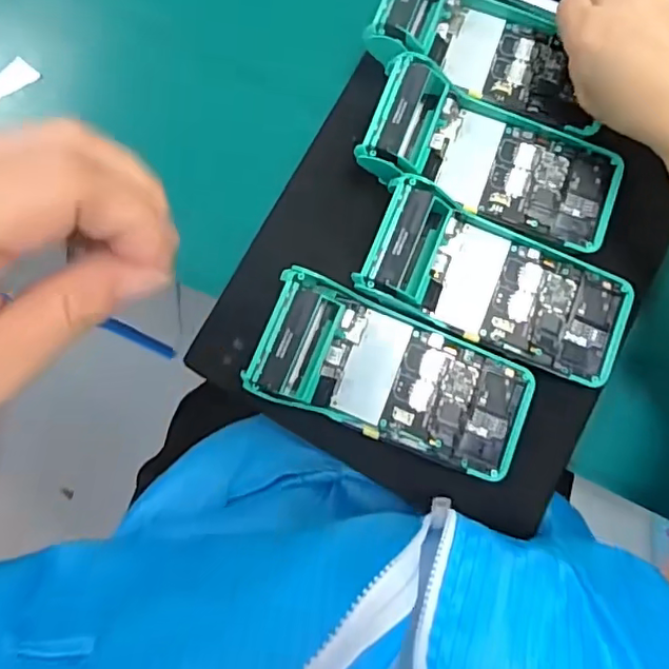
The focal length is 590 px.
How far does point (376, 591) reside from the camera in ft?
0.848

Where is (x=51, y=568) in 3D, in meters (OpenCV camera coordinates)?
(-0.125, 0.096, 0.283)

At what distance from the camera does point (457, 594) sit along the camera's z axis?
0.906 ft

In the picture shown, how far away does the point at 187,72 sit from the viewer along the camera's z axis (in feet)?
2.323

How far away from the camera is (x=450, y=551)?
289 millimetres

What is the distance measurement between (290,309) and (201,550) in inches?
4.99

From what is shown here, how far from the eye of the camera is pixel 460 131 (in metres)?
0.391

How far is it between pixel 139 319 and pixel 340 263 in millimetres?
455

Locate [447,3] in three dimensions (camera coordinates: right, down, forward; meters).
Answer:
(0.077, -0.230, 0.365)

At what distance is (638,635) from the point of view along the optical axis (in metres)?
0.277

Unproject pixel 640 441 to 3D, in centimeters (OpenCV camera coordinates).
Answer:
(19.3, 6.0, 40.2)

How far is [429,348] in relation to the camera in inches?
15.45

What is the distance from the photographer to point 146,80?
710mm

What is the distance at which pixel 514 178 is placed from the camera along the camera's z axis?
1.278 feet

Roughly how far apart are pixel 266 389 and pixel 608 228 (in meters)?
0.246
